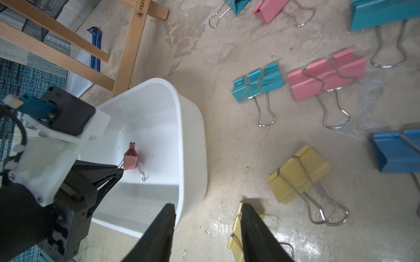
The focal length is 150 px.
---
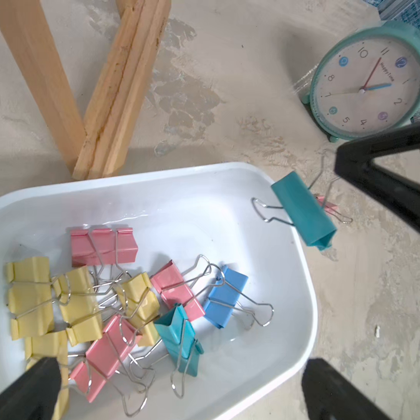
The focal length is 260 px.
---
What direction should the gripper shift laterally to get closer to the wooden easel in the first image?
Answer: left
